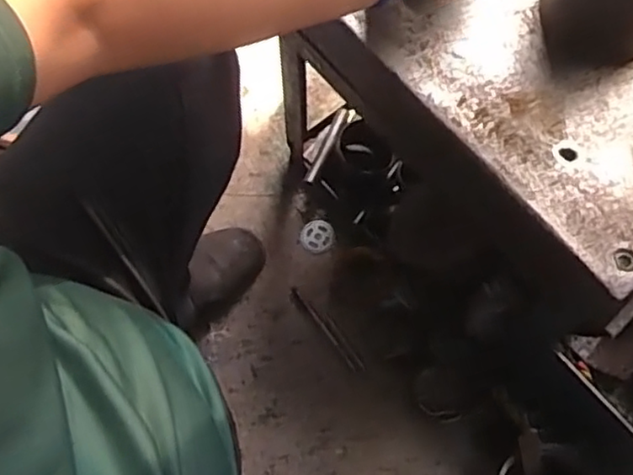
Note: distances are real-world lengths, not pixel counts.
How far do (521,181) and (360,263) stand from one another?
1.410ft

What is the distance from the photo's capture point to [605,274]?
1.783 feet

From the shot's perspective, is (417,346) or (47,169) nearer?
(47,169)

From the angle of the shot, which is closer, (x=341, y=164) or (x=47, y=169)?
(x=47, y=169)

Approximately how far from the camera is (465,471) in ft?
2.948

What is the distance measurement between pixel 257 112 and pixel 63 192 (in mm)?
541

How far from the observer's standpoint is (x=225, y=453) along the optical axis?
0.516 metres

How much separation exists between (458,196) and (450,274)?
112 millimetres

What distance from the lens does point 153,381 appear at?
0.458 m

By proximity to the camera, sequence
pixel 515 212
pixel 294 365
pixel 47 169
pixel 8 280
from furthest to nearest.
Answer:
pixel 294 365 > pixel 515 212 > pixel 47 169 > pixel 8 280

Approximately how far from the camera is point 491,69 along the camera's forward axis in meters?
0.609

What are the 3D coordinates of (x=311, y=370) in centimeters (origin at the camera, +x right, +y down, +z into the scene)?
(-0.8, 19.2, 94.5)

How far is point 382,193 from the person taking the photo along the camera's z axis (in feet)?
3.295

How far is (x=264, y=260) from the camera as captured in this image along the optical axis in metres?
0.998

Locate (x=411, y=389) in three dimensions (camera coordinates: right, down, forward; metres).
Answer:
(0.130, 0.209, 0.907)

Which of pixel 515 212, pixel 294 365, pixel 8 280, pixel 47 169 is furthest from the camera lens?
pixel 294 365

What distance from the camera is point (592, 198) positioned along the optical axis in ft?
1.861

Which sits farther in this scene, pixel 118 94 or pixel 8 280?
pixel 118 94

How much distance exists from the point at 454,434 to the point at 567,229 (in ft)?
1.445

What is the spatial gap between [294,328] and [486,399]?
28.8 cm

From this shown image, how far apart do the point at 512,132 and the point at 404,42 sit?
13.1 cm

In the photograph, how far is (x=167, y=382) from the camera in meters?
0.474

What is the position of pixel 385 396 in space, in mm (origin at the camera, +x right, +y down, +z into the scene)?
(95, 220, 912)
